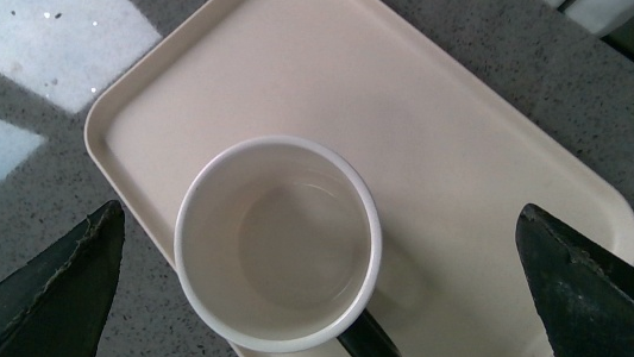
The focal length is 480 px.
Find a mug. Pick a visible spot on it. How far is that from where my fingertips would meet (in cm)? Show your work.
Where the fingertips would meet: at (319, 216), depth: about 10.0 cm
Mug: at (277, 240), depth: about 29.8 cm
Forward = object depth - fingertip depth = 29.8 - 10.0 = 19.8 cm
Right of the fingertips: about -1.1 cm
Down from the fingertips: about 6.0 cm
Straight-line distance = sqrt(forward^2 + right^2 + down^2) = sqrt(19.8^2 + (-1.1)^2 + 6.0^2) = 20.7 cm
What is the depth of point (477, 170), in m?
0.294
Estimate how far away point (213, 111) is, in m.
0.336
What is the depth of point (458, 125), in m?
0.305
